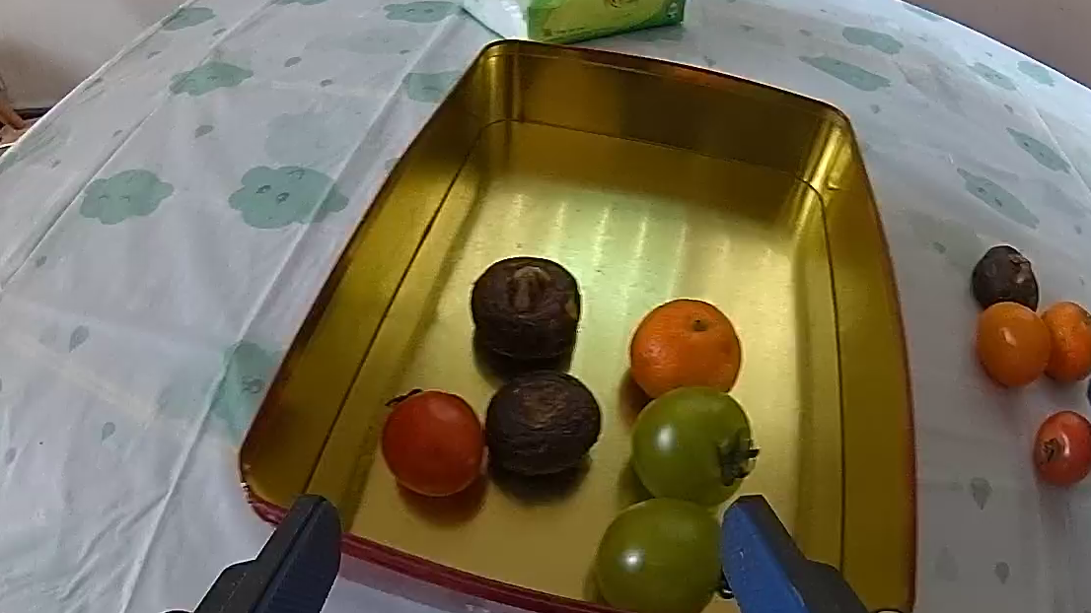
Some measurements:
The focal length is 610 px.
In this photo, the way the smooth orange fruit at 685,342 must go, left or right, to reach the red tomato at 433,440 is left.
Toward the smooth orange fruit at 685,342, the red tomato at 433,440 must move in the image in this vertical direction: up.
